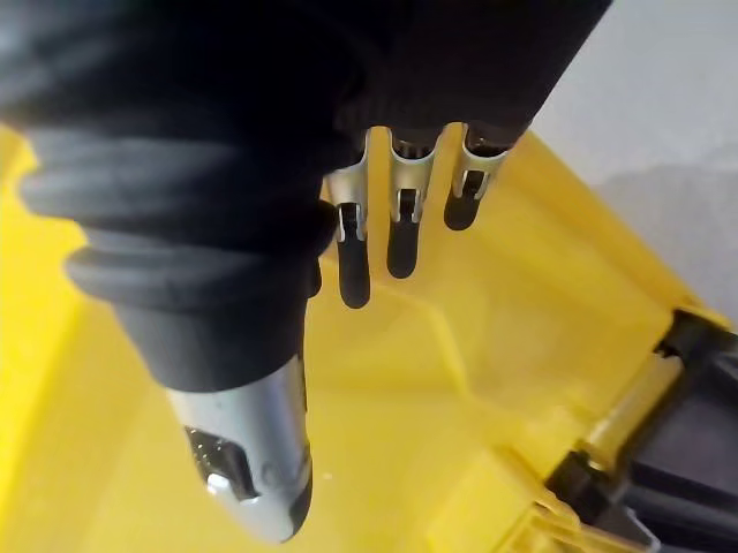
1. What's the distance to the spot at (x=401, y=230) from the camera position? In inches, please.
It's 5.4 inches away.
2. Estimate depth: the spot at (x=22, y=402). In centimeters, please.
It's about 14.7 centimeters away.
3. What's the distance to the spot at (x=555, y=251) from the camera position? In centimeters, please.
Approximately 19.8 centimeters.
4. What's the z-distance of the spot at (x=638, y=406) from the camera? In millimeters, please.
The camera is 197 millimeters from the spot at (x=638, y=406).
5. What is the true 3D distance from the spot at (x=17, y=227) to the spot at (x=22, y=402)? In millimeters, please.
It's about 75 millimeters.
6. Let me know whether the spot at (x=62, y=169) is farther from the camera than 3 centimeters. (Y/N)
Y
